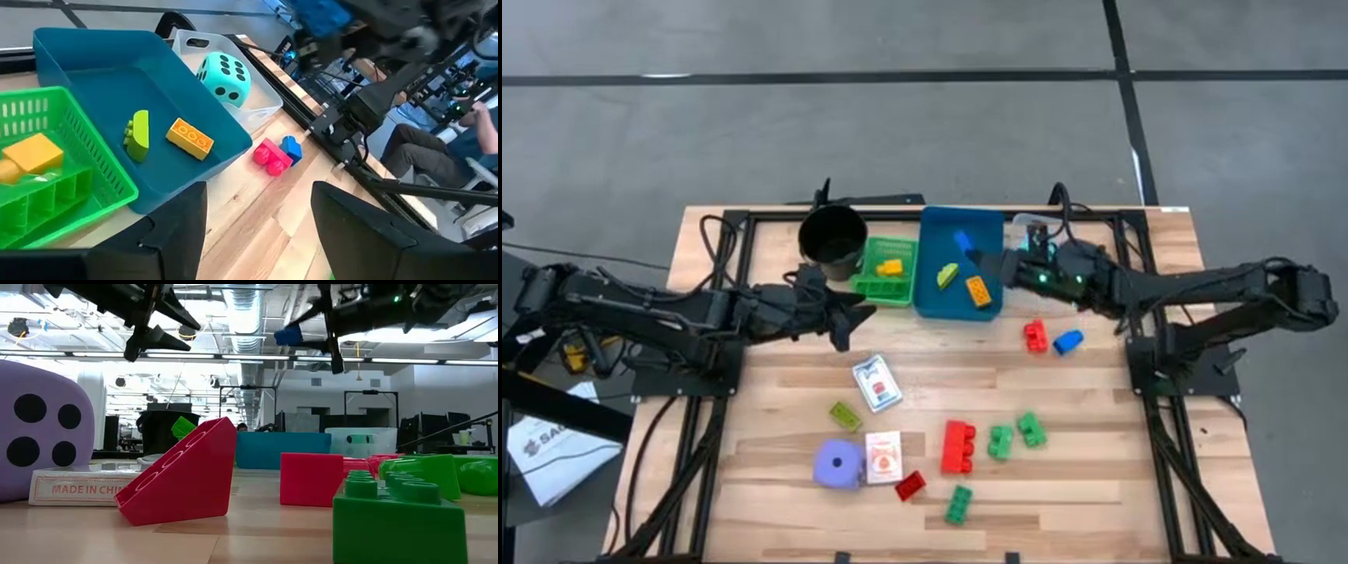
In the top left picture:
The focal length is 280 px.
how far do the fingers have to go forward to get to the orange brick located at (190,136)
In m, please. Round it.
About 0.29 m along the axis.
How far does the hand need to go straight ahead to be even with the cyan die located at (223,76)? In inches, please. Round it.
About 14 in.
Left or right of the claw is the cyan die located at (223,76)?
Left, as far as I can tell.
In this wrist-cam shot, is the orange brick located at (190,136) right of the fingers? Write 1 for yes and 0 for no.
0
